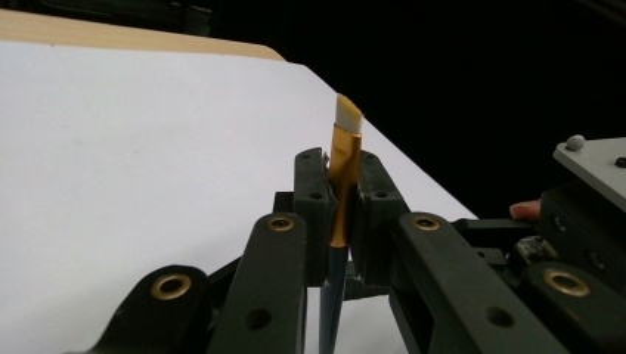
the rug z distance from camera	no rug in view
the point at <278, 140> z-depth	38.5 centimeters
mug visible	nope
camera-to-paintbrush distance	9.3 centimeters
